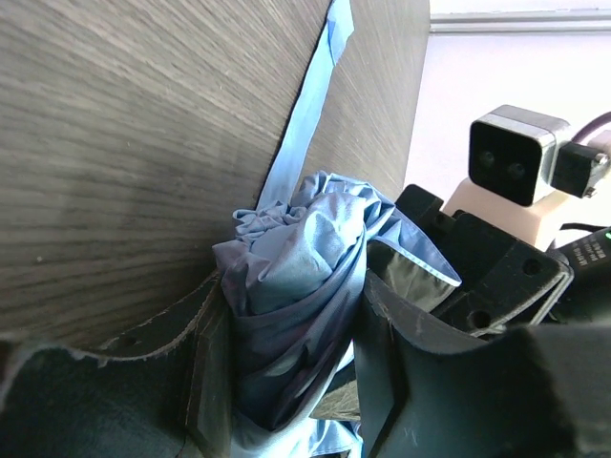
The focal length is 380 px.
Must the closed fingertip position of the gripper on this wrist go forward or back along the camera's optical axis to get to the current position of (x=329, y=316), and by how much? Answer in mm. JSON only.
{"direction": "back", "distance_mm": 41}

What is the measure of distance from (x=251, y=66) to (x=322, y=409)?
13.2cm

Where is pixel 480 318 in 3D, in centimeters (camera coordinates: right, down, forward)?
(7.6, 3.8, 16.3)

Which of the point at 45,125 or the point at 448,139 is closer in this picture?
the point at 45,125

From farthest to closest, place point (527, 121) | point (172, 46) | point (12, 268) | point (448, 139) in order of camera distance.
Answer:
point (448, 139)
point (527, 121)
point (172, 46)
point (12, 268)

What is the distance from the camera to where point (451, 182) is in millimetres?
720

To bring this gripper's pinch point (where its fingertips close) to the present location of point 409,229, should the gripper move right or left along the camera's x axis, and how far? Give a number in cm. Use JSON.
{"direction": "right", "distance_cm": 4.5}

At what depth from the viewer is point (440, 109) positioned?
734mm

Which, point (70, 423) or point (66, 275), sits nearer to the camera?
point (70, 423)

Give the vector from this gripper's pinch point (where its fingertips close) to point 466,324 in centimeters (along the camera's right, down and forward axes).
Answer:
(7.2, 2.2, 1.1)

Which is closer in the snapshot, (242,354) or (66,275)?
(66,275)

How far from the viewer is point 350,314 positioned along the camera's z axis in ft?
0.373

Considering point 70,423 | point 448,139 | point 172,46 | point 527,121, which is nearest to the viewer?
point 70,423

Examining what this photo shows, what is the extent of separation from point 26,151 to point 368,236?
9.9cm

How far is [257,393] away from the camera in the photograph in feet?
0.377

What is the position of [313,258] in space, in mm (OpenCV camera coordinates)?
(2, 7, 102)

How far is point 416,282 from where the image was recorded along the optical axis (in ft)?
0.463

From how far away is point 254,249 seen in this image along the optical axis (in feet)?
0.374

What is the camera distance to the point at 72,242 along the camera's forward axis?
0.085 m

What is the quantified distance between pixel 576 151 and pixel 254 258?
0.161 metres

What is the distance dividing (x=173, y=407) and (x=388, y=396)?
0.156ft

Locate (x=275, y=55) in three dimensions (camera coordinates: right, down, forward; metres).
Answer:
(-0.013, -0.076, 0.161)

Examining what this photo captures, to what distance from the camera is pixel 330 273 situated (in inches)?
4.16

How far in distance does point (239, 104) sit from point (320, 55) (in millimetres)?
89

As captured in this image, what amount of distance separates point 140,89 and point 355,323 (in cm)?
9.5

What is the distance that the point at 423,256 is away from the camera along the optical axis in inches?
5.89

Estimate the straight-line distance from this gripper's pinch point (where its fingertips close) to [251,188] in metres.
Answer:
0.043
